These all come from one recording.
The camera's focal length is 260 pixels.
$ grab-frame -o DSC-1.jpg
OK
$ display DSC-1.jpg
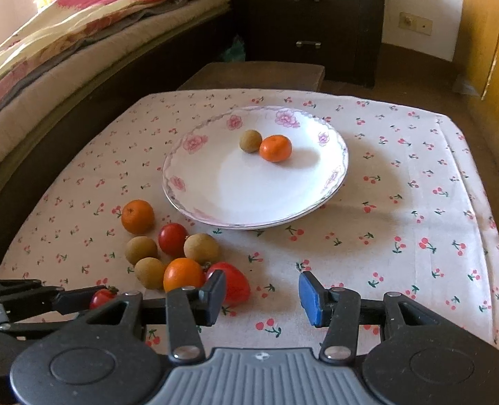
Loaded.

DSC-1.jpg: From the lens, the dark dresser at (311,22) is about 30 inches away.
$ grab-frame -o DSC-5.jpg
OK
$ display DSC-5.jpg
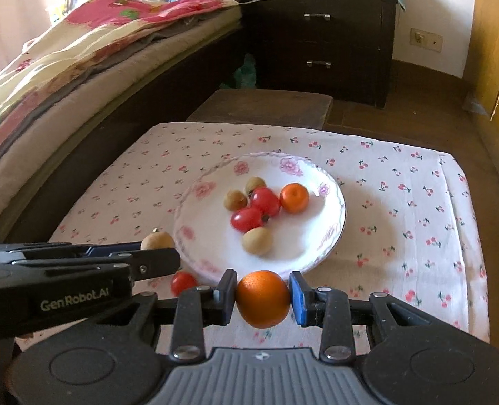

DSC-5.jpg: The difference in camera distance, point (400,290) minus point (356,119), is -26 inches.
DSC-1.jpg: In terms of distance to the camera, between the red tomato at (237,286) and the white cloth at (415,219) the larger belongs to the white cloth.
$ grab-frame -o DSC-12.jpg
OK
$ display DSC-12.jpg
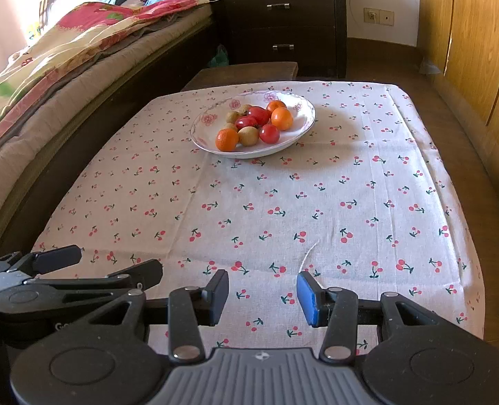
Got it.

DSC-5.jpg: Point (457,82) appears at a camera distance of 35 inches.
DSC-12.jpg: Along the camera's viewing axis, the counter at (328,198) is 11 inches out.
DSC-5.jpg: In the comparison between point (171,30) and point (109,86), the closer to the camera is point (109,86).
